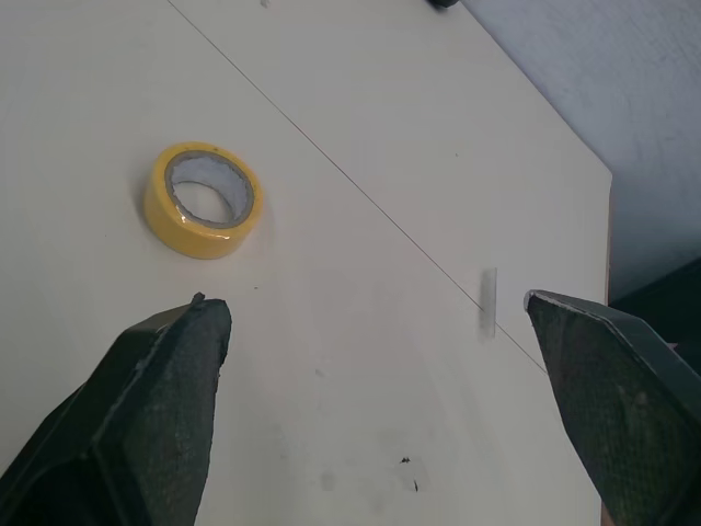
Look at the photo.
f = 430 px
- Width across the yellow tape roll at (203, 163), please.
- 41 mm
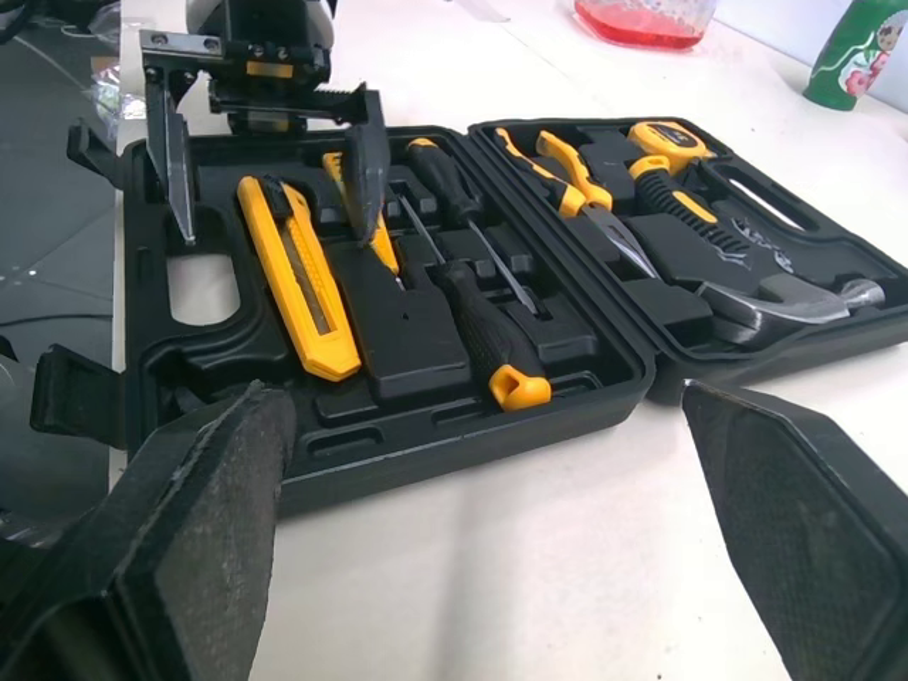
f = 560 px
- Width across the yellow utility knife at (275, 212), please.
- 27 mm
